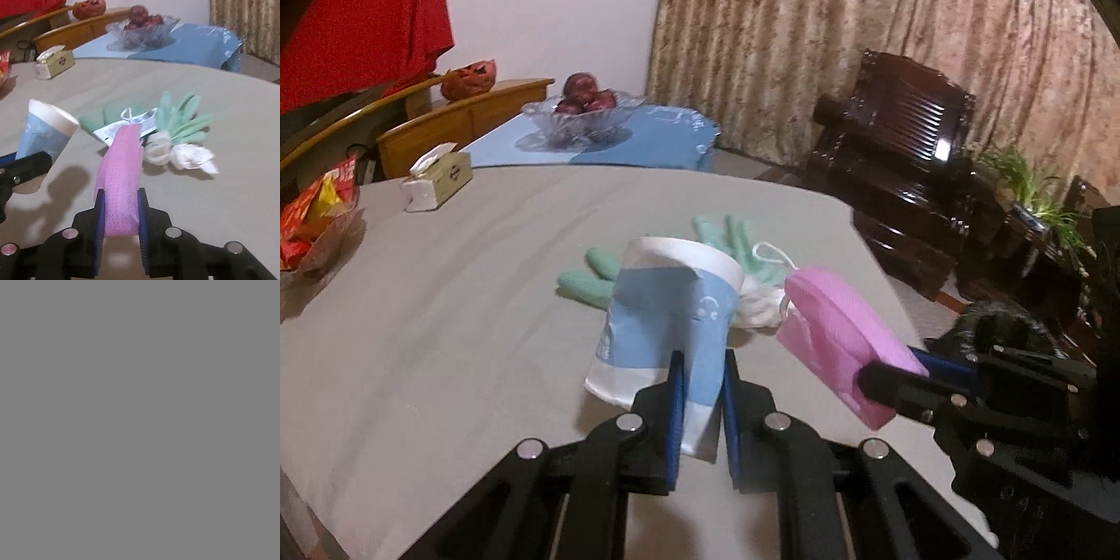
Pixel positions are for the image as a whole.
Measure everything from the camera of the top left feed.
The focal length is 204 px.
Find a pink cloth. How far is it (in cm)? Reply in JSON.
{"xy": [121, 178], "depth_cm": 12.6}
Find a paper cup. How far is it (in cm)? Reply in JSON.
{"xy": [46, 133], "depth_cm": 14.5}
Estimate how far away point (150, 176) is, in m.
0.251
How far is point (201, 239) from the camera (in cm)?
17.7
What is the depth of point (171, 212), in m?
0.208
